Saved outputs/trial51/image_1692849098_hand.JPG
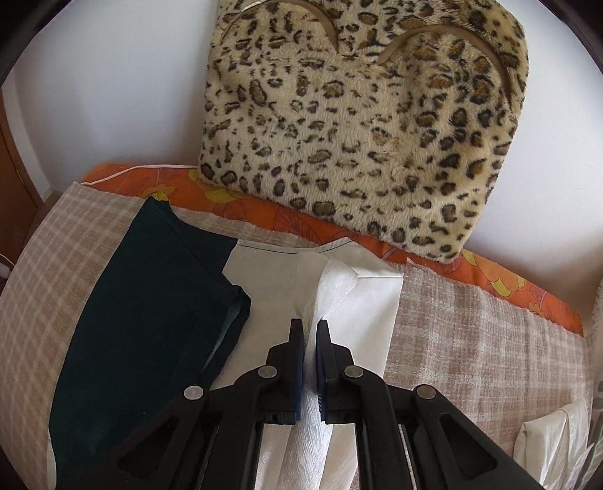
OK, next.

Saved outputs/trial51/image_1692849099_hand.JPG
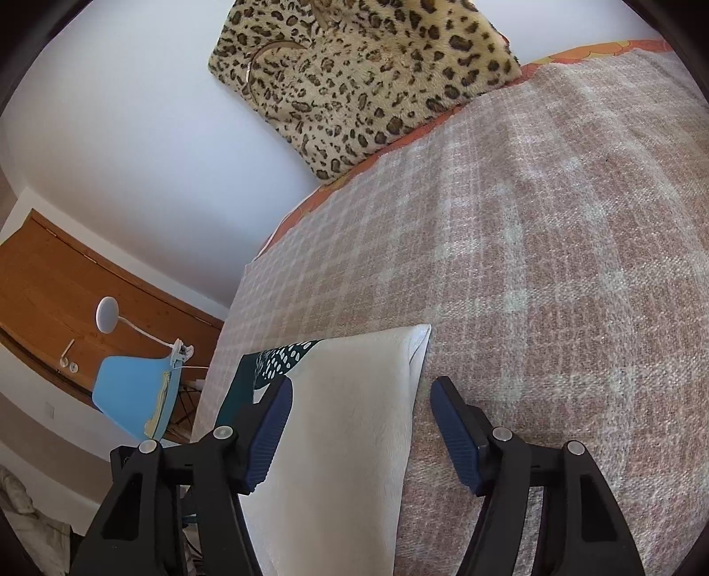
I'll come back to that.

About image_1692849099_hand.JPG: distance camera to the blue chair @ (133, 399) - 82.5 centimeters.
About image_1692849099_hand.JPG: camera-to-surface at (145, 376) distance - 91.1 centimeters.
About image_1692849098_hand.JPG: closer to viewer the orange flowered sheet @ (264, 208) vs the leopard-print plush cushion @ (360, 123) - The leopard-print plush cushion.
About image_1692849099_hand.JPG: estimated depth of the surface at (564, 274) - 9.1 centimeters.
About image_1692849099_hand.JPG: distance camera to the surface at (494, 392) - 9.7 centimeters.
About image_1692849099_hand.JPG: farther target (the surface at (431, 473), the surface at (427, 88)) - The surface at (427, 88).
